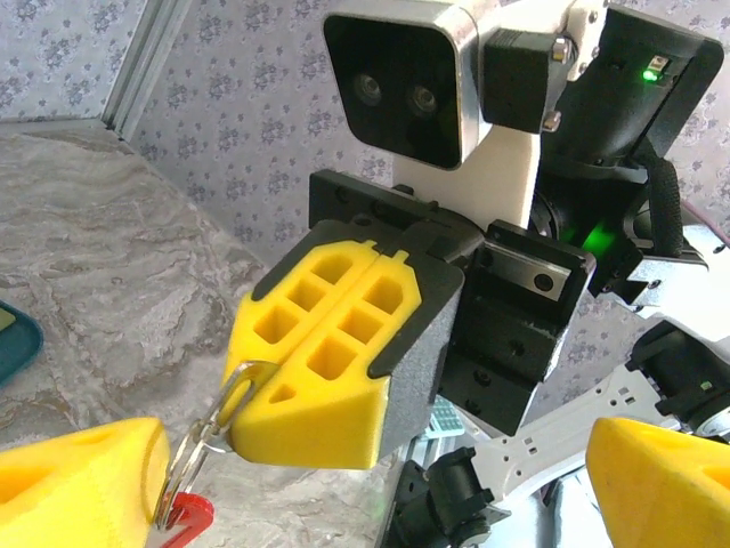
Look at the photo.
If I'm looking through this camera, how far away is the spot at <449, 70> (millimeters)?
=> Roughly 105 mm
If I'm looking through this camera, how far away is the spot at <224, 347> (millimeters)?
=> Roughly 581 mm
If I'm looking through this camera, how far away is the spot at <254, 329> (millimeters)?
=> Roughly 121 mm
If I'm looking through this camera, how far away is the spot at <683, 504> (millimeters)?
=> Roughly 65 mm
